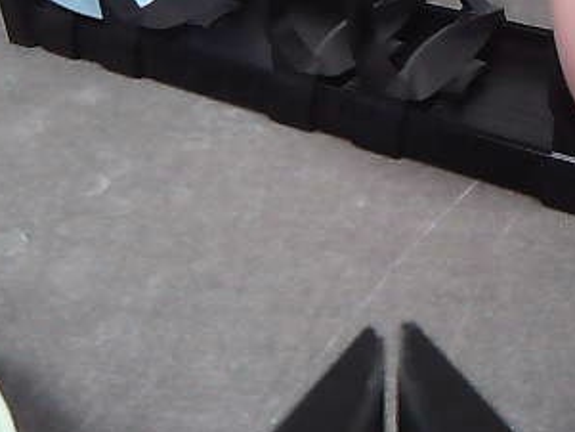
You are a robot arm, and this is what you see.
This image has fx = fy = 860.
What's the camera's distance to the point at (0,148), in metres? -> 0.403 m
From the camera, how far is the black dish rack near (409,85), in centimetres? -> 37.4 cm
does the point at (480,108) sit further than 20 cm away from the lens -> yes
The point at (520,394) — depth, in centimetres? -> 26.5 cm
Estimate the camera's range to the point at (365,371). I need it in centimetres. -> 11.0 cm
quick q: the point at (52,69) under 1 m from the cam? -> yes
